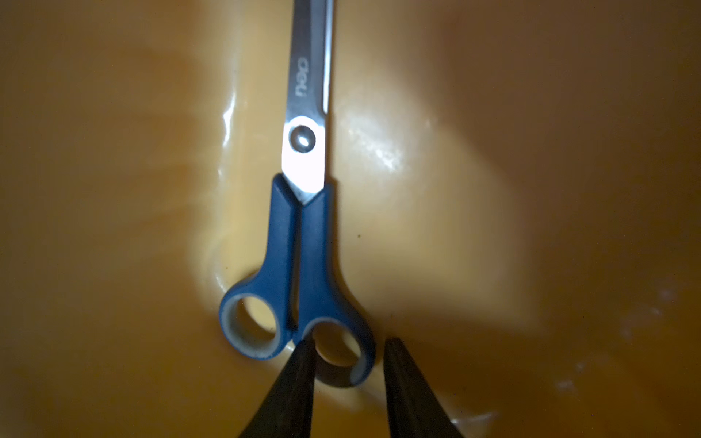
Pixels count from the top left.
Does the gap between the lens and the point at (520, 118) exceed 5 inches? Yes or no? No
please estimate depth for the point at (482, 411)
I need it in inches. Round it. 4 inches
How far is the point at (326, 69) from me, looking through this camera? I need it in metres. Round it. 0.08 metres
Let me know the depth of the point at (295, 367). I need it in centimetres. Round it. 8 centimetres
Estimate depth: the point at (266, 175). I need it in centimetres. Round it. 9 centimetres
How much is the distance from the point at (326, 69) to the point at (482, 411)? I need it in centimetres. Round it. 13 centimetres
